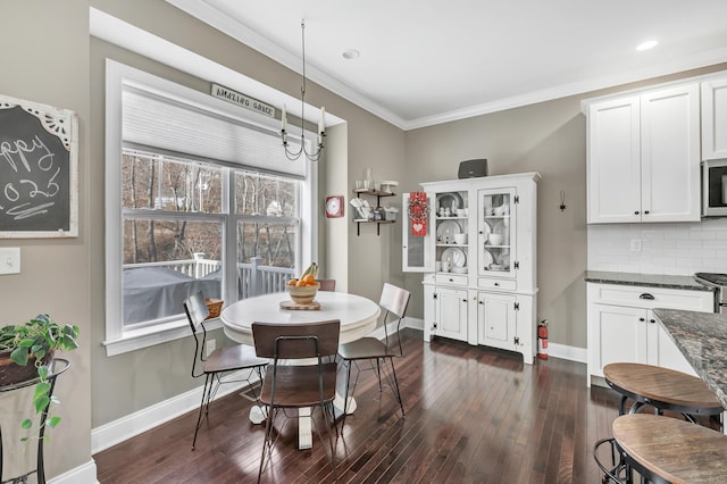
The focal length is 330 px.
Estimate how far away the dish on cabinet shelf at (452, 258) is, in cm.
418.0
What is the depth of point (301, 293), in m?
2.295
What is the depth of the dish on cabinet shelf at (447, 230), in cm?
422.7
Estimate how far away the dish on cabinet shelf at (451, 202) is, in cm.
418.4
